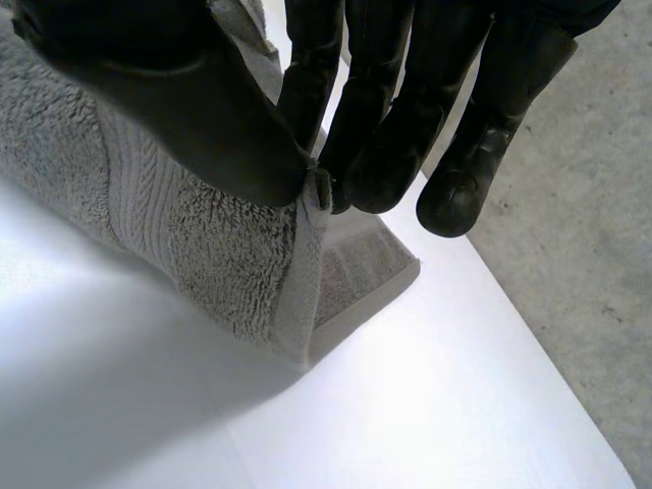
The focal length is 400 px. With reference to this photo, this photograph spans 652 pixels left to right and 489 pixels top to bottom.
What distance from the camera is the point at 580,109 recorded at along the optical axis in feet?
1.80

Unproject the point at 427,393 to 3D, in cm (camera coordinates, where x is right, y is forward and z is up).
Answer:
(8.8, 33.5, -12.8)

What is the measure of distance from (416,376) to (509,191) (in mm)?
393

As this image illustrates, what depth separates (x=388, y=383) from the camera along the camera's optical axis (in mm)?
313

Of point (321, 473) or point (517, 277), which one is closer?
point (321, 473)

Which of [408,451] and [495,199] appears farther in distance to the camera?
[495,199]

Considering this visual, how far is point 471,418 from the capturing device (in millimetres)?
356

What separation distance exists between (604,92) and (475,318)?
350mm

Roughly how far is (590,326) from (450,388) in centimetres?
34.0

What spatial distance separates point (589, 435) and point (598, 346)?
0.399 feet

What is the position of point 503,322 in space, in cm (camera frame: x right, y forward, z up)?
(25.6, 56.4, -11.5)

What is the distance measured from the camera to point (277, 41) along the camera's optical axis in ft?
2.03

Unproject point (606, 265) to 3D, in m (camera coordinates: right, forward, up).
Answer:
(0.395, 0.553, -0.034)

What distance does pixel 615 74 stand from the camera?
1.714 feet

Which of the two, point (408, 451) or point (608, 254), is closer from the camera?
point (408, 451)

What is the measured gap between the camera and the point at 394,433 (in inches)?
11.28

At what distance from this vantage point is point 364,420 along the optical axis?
276 mm

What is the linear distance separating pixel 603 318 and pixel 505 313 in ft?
0.43

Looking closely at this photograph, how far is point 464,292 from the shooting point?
1.754ft

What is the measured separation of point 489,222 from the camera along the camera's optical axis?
0.64 meters

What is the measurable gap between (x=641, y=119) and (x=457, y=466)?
0.49 m
